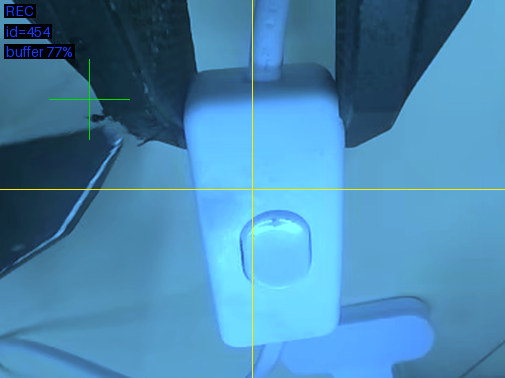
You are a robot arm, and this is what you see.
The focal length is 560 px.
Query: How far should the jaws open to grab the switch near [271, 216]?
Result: 0.01 meters
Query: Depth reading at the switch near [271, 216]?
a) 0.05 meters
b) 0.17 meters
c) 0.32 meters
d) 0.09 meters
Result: d
